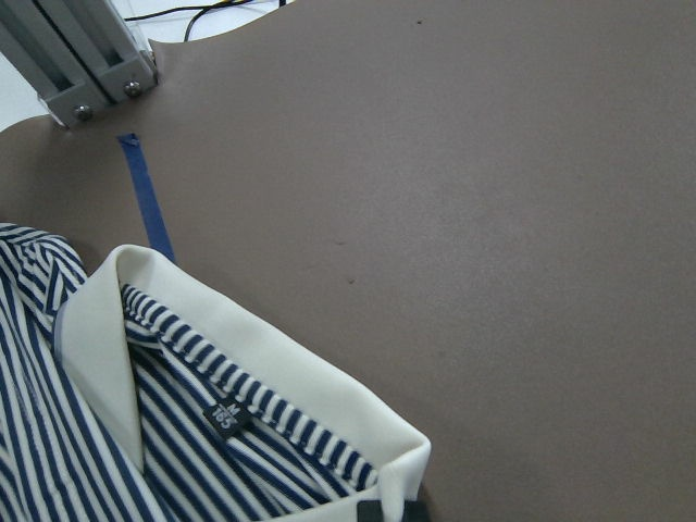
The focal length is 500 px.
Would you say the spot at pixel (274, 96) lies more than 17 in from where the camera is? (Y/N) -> N
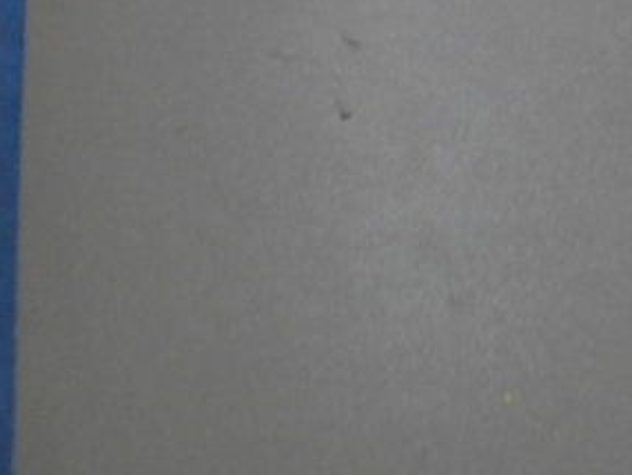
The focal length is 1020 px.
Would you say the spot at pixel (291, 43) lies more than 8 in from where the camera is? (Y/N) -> Y
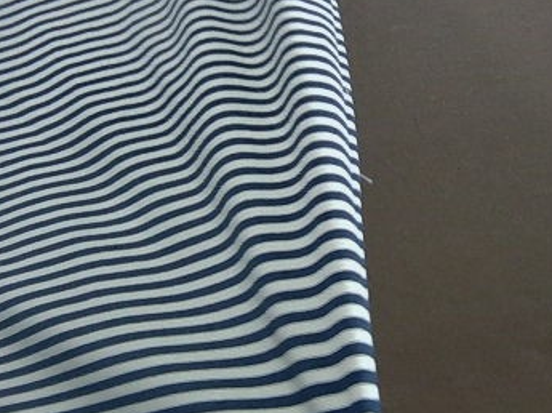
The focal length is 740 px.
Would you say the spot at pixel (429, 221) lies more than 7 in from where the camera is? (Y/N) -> Y
